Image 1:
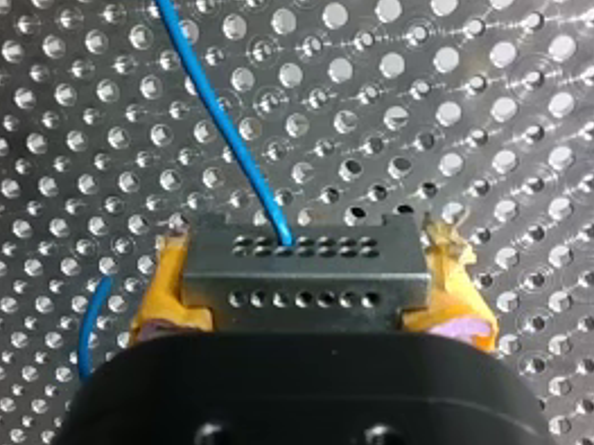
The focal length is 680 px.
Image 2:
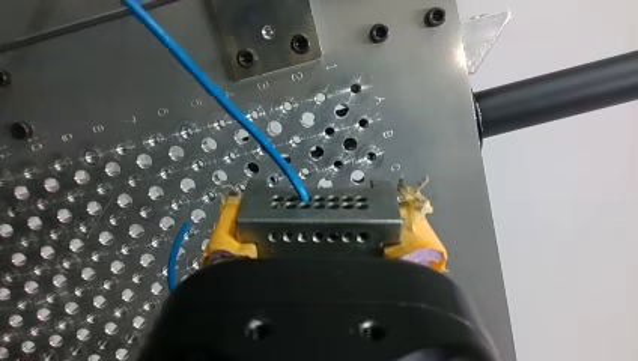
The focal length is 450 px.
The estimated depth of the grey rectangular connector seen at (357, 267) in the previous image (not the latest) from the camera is 0.13 meters.
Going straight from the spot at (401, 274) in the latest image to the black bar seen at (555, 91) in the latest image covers 0.27 meters.
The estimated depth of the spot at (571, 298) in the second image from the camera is 0.34 meters.
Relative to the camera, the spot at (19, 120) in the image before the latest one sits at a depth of 0.32 meters.
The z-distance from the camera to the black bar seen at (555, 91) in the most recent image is 0.31 meters.
